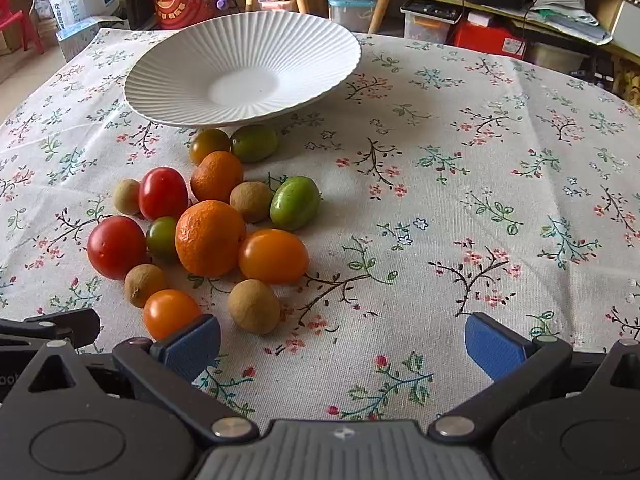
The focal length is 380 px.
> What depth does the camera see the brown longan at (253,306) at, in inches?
Roughly 7.0in.
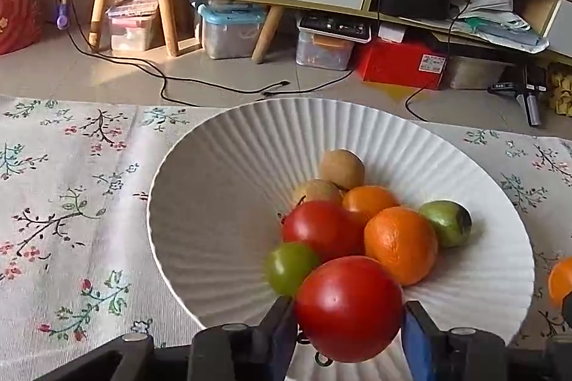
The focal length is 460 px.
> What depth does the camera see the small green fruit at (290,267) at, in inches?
Roughly 8.2in.
